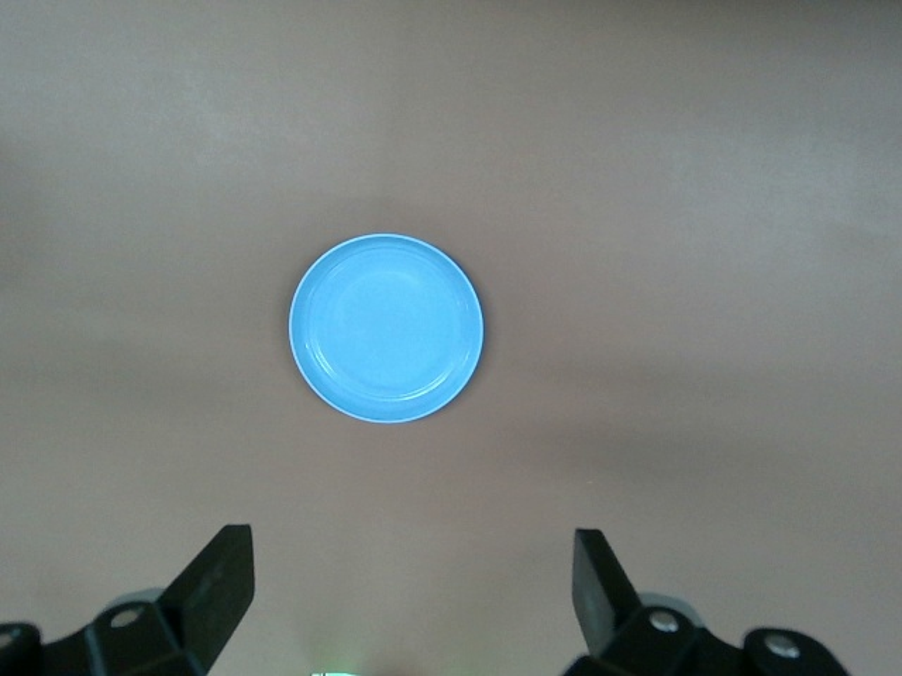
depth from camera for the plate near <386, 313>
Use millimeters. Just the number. 572
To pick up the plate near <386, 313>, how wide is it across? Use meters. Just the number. 0.199
